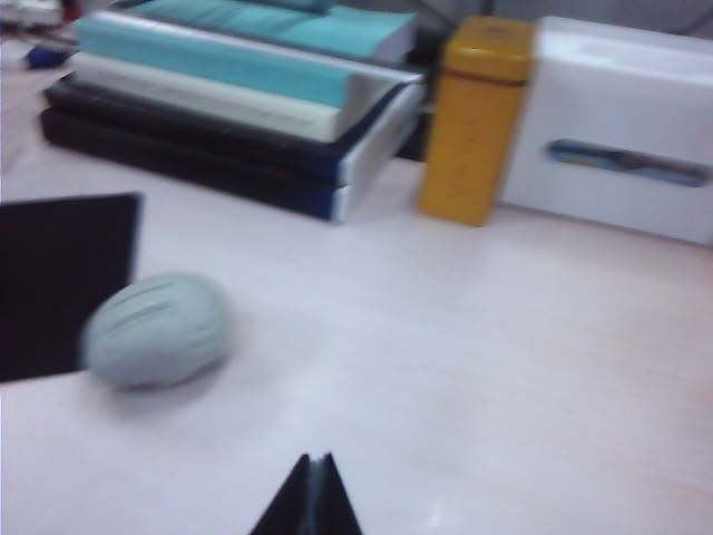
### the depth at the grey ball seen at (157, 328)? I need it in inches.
9.7

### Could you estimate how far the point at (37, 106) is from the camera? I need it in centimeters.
52.8

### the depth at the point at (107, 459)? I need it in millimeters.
240

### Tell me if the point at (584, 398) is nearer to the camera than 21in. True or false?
true

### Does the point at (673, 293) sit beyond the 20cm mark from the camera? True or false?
true

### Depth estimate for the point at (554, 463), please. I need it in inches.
10.1

